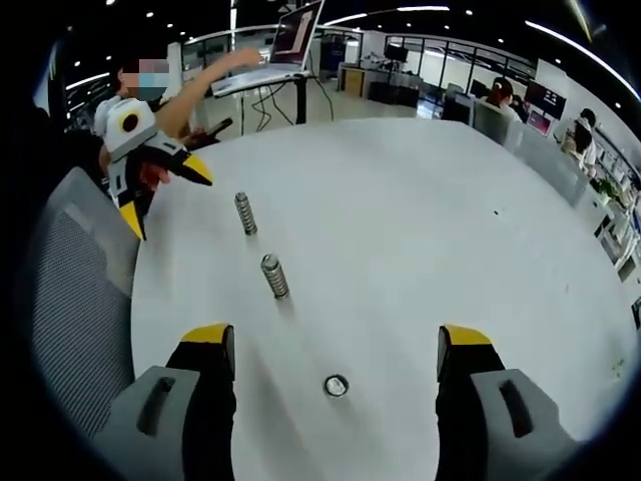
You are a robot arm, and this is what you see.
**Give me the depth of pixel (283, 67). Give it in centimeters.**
Approximately 50.2 cm.

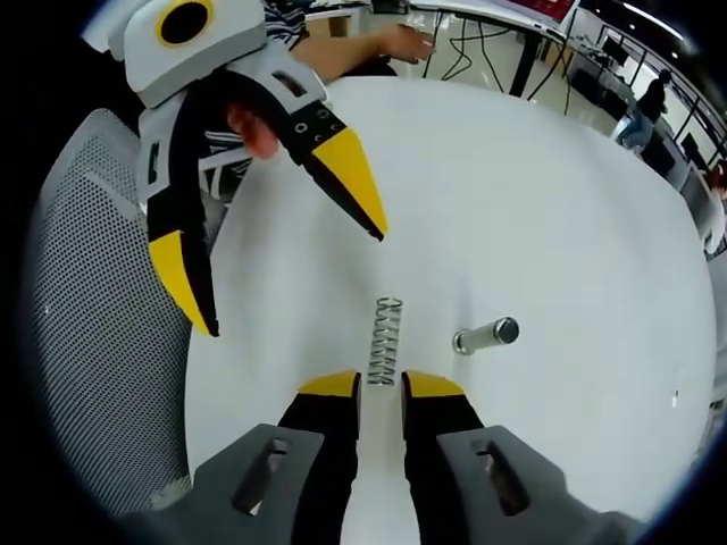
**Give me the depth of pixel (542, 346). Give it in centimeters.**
Approximately 13.1 cm.

